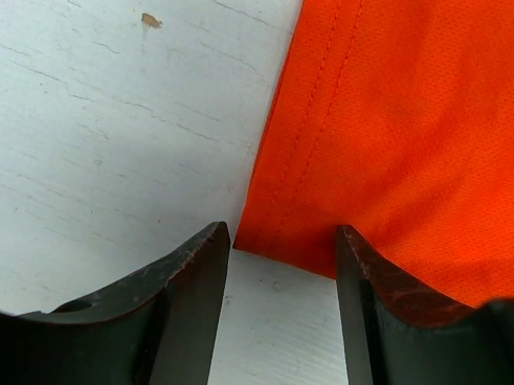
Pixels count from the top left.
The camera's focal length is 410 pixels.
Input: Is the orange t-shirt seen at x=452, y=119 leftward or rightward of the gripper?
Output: right
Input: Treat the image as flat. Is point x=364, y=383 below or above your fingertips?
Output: below
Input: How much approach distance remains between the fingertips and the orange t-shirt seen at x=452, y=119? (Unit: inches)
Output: 0.9 in
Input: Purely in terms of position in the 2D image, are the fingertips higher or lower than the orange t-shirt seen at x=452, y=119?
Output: lower
